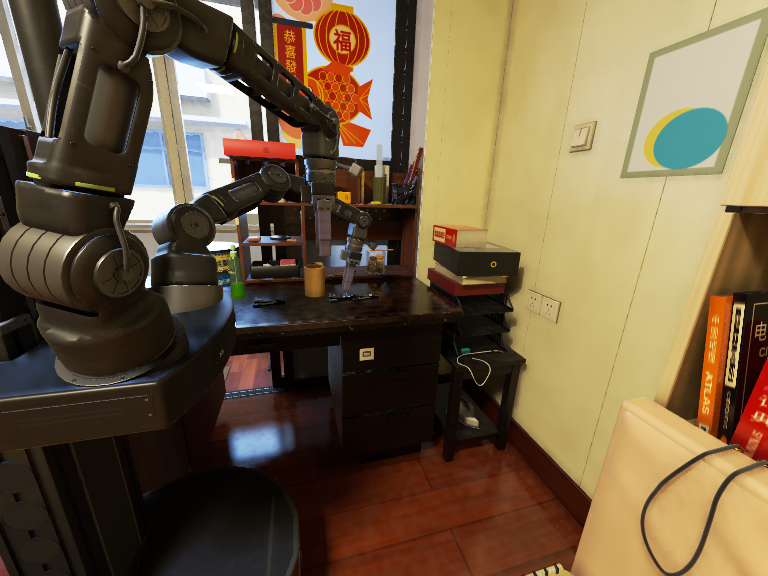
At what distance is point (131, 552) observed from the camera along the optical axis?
76.8cm

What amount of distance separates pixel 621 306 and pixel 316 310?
1020mm

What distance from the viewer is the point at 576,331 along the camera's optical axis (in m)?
1.151

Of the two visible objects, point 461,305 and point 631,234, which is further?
point 461,305

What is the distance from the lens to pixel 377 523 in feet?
3.755

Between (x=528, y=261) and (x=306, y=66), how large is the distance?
4.479 feet

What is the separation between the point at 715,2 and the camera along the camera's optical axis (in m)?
0.736

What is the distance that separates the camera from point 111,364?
414 mm

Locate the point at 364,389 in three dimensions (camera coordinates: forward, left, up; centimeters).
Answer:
(122.5, 7.8, -40.5)

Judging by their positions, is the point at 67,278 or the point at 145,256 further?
the point at 145,256

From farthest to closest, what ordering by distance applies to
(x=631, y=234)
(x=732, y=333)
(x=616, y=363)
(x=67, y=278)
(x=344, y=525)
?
(x=344, y=525)
(x=616, y=363)
(x=631, y=234)
(x=732, y=333)
(x=67, y=278)

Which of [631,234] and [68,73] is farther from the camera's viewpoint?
[631,234]

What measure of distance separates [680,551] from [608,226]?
0.870 m

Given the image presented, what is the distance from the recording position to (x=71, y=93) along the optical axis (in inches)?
12.69

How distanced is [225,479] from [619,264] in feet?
4.819

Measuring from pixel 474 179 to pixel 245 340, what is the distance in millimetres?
1309

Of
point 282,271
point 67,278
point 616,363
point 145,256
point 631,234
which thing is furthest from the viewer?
point 282,271

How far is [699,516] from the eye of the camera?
1.410 ft

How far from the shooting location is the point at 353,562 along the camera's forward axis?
3.349 ft

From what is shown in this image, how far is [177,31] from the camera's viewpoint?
376 mm

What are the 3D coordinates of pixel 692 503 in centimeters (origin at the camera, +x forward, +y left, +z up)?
(43.6, -43.9, -30.6)

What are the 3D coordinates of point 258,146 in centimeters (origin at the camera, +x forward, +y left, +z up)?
(124.3, 50.8, 57.3)

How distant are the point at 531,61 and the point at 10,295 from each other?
175.6 cm
